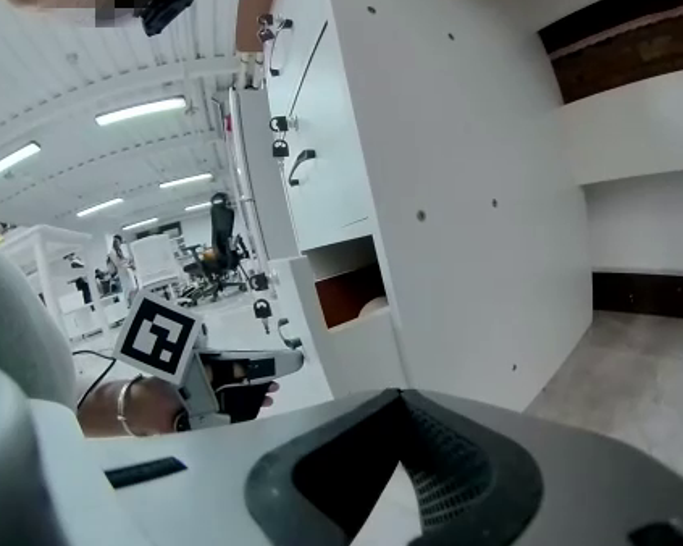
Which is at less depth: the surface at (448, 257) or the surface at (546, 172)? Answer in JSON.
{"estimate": "surface at (448, 257)"}

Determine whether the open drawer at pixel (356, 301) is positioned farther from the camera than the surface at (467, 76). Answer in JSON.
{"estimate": true}

